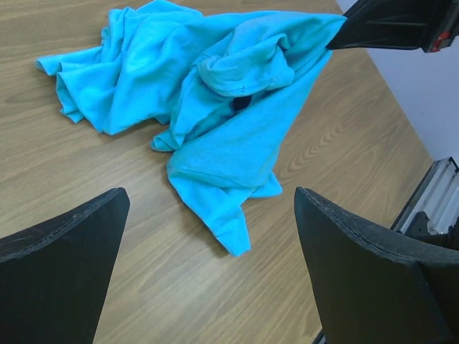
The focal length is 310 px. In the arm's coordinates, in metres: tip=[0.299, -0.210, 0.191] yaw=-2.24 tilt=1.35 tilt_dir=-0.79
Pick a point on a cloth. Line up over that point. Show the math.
Cloth: at (169, 63)
Going straight down, the gripper lands at: (124, 245)
Error right in the picture: about 0.010 m
Error up in the picture: about 0.180 m
Picture right, in the arm's axes = (cos(yaw), sin(yaw)) = (cos(-2.24), sin(-2.24)) = (-0.620, -0.784)
Picture up, in the arm's axes = (-sin(yaw), cos(yaw)) = (0.784, -0.620)
Move = error right * picture right + error up * picture up = 0.010 * (-0.620, -0.784) + 0.180 * (0.784, -0.620) = (0.135, -0.119) m
Goal = tip + move = (0.299, -0.210) + (0.135, -0.119) = (0.434, -0.329) m
Distance to move = sqrt(0.135^2 + (-0.119)^2) = 0.180 m
Already lined up (within 0.02 m)? 0.180 >= 0.02, so no
